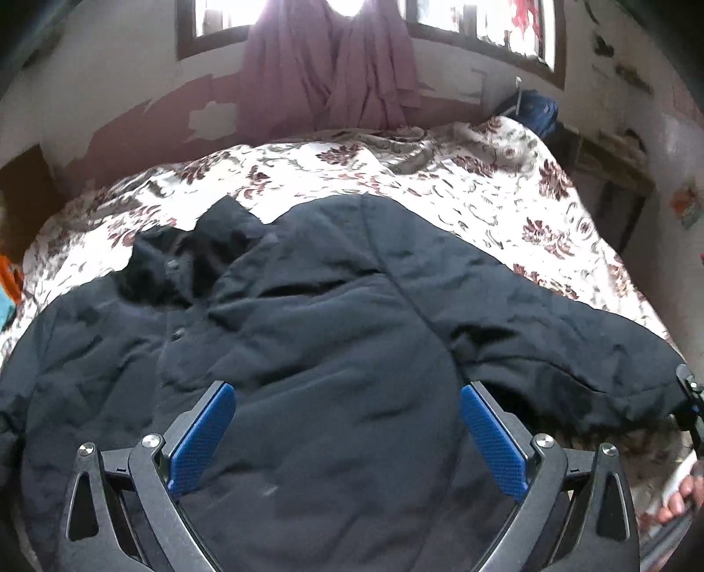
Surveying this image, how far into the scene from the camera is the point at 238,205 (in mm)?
313

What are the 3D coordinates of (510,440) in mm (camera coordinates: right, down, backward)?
(51, 42, -66)

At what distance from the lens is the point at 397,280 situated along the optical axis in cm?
22.5

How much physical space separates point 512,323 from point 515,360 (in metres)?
0.03

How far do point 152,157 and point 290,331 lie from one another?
3.768ft

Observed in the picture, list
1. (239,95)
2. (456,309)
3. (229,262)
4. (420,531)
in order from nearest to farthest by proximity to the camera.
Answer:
1. (420,531)
2. (456,309)
3. (229,262)
4. (239,95)

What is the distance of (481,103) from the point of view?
0.85 meters

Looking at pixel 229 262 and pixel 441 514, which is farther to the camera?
pixel 229 262

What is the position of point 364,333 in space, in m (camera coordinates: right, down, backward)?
(0.012, 0.020, -0.195)

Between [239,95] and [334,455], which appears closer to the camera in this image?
[334,455]

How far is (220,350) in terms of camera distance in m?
0.22

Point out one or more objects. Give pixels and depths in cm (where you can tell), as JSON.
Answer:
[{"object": "purple curtain", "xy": [334, 66]}, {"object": "bed", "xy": [440, 193]}, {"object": "dark jacket", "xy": [334, 352], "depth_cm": 19.1}]

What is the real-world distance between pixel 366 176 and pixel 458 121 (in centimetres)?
90.2

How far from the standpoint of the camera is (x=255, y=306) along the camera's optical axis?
235mm

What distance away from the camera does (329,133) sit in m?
0.82

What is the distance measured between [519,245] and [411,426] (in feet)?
1.46

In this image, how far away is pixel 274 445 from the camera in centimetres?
15.3

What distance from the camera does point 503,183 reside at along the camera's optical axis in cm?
67.2
